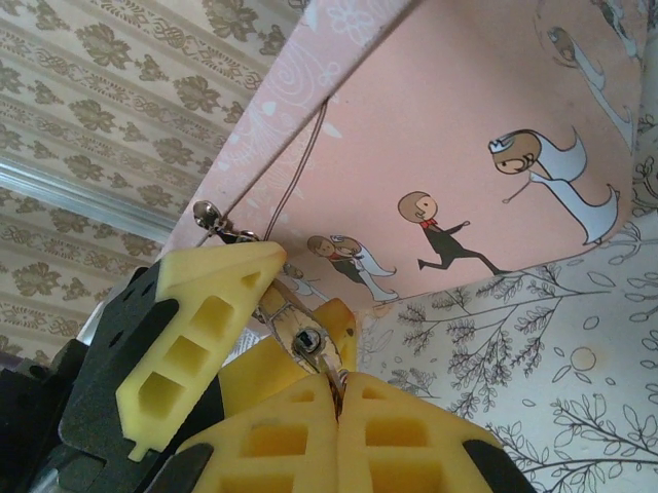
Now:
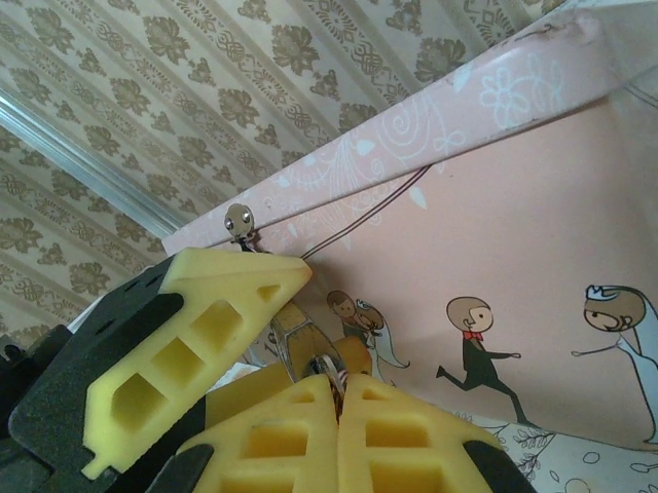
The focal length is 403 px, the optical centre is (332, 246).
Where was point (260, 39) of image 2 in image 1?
[194, 16]
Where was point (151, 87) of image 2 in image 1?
[109, 101]
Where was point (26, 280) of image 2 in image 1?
[58, 319]
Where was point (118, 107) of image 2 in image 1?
[87, 130]
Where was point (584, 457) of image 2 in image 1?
[584, 325]
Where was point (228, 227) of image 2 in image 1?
moved
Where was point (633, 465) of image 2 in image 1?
[631, 317]
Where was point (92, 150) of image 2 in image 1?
[79, 181]
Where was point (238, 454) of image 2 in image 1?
on the gripper
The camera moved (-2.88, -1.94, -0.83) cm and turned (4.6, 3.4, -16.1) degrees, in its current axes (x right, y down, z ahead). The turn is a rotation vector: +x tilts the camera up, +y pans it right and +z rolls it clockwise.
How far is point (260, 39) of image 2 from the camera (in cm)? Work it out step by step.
Match in image 1: (194, 16)
Lens distortion: small
Corrected for the turn = (194, 16) rotated by (-4.6, -3.4, 16.1) degrees = (237, 22)
Disparity in x = 237 - 260 = -23 px
Pixels from centre = 237 - 332 = -95 px
Depth = (focal length × move right - pixels from centre × move ahead) / disparity = (403 × (-2.88) - (-95) × (-0.83)) / (-23) = (-1160.64 - 78.85) / (-23) = -1239.49 / (-23) = 53.9 cm
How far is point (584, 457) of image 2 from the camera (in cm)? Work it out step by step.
Match in image 1: (584, 325)
Lens distortion: small
Corrected for the turn = (584, 325) rotated by (-4.6, -3.4, 16.1) degrees = (523, 419)
Disparity in x = 523 - 584 = -61 px
Pixels from centre = 523 - 332 = 191 px
Depth = (focal length × move right - pixels from centre × move ahead) / disparity = (403 × (-2.88) - 191 × (-0.83)) / (-61) = (-1160.64 - (-158.53)) / (-61) = -1002.11 / (-61) = 16.4 cm
